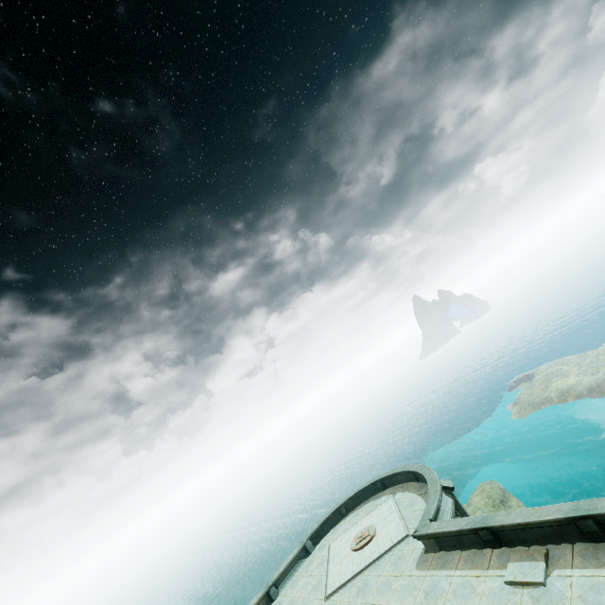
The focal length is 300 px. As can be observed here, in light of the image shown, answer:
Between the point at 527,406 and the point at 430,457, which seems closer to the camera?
the point at 527,406

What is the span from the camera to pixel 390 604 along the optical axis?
511 inches

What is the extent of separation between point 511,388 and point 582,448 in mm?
21186

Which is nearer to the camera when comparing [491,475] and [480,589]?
[480,589]

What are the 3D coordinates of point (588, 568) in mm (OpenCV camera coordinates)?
(8641, 8041, 9141)

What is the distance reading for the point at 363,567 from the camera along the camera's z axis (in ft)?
53.6

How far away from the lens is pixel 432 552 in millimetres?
14094

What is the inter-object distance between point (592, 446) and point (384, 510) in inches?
1174

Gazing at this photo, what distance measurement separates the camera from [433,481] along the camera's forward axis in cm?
1791

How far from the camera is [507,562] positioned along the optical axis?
11.1m

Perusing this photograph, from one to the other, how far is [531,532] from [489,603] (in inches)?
112

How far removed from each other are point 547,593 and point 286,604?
15.5 m

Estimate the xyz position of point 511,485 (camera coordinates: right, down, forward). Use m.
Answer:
(23.62, 20.63, 34.12)

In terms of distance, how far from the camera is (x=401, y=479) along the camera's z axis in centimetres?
2288

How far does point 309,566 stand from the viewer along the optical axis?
67.8 feet

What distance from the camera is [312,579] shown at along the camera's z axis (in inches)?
748

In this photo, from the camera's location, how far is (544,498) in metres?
31.5

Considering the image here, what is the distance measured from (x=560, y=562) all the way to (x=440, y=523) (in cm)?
502

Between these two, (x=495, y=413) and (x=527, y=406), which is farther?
(x=495, y=413)

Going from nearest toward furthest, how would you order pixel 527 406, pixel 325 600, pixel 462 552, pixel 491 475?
pixel 462 552
pixel 325 600
pixel 491 475
pixel 527 406

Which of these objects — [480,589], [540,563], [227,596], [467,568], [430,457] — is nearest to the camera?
[540,563]

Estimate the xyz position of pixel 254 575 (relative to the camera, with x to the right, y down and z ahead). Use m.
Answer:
(-12.41, 70.89, 78.62)

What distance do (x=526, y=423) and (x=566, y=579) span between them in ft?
135
